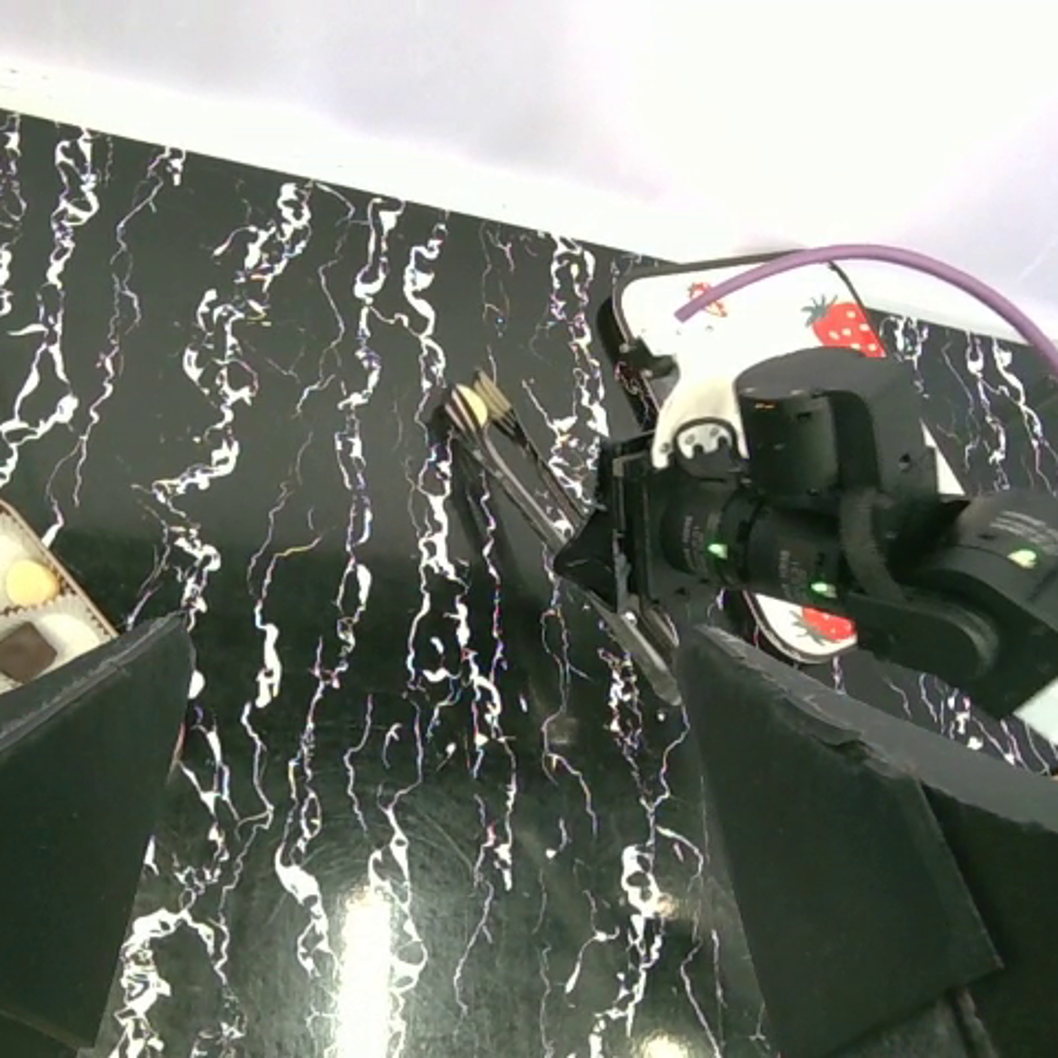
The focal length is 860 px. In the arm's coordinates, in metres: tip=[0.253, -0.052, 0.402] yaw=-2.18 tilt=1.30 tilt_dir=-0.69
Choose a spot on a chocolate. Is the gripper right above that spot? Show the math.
Chocolate: at (25, 655)
Where the gripper would land: (249, 837)
Error right in the image ~ -0.134 m
Error up in the image ~ 0.091 m
Image right, in the arm's axes = (cos(yaw), sin(yaw)) = (cos(-2.18), sin(-2.18)) = (-0.572, -0.820)
Image up, in the arm's axes = (-sin(yaw), cos(yaw)) = (0.820, -0.572)
Move = error right * image right + error up * image up = -0.134 * (-0.572, -0.820) + 0.091 * (0.820, -0.572) = (0.151, 0.058) m
Goal = tip + move = (0.253, -0.052) + (0.151, 0.058) = (0.404, 0.006) m
Length of the move = sqrt(0.151**2 + 0.058**2) = 0.162 m
Lined up (within 0.02 m)? 0.162 >= 0.02, so no
